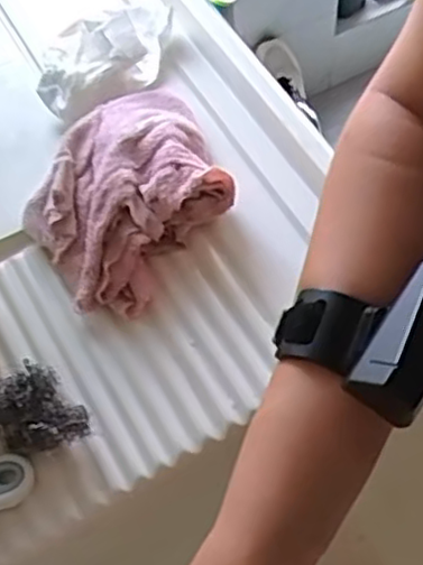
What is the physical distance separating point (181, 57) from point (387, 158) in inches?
12.01

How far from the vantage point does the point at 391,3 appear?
167.4 cm

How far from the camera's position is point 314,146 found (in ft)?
1.757

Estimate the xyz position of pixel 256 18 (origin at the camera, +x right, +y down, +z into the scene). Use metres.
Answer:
(0.091, -0.518, 1.493)

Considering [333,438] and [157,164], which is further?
[157,164]

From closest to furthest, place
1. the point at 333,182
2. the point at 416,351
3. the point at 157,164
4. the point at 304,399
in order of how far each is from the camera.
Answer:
the point at 416,351 → the point at 304,399 → the point at 333,182 → the point at 157,164

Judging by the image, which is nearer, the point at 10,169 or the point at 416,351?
the point at 416,351

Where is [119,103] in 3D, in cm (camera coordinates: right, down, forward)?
(-6.6, -12.9, 55.0)

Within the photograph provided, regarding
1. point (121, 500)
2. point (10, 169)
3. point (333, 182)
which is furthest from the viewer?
point (10, 169)

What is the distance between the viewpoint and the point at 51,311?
1.638 feet

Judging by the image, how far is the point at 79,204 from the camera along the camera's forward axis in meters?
0.508

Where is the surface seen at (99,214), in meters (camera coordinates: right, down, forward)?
(-0.072, -0.043, 0.487)

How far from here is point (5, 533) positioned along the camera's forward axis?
43.0 cm

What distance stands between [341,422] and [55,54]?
1.285 ft

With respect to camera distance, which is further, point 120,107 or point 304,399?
point 120,107

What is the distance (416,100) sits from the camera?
0.345 metres

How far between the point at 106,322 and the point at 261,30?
116.4 cm

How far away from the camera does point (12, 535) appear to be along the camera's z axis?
16.94 inches

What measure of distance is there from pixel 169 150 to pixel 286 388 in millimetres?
230

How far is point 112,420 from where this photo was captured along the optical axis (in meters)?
0.460

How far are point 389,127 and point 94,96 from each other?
0.908 feet

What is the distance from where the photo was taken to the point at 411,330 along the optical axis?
0.974ft

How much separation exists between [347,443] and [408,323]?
0.068 metres
